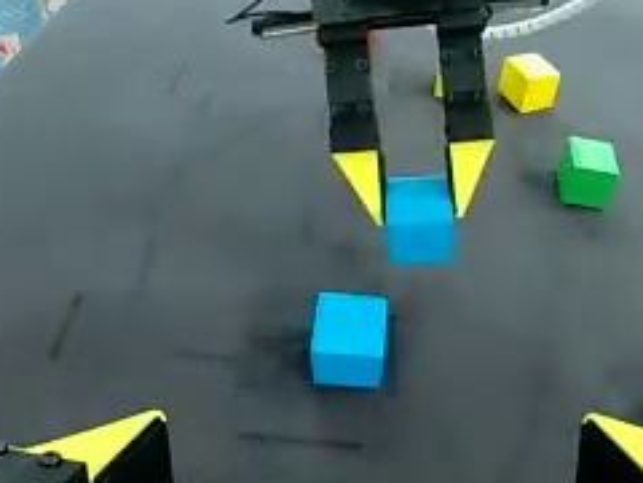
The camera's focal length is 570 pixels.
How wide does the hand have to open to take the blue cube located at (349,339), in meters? About 0.031 metres across.
